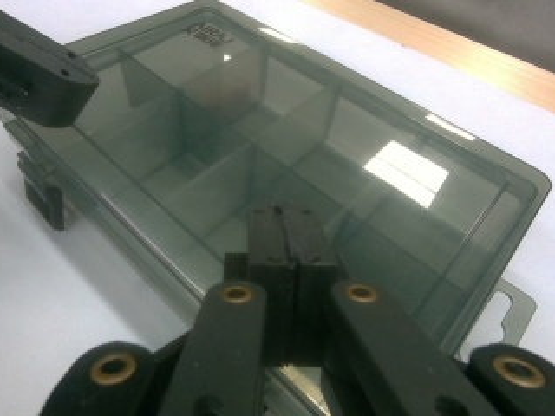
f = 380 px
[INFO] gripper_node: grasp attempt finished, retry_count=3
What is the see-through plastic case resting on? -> A white surface
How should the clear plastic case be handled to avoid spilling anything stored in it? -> Keep it level and make sure the lid is latched before lifting it.
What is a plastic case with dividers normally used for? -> It is used for storing and sorting small items in separate compartments.
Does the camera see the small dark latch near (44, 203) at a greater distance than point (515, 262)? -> no
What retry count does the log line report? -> 3 retries
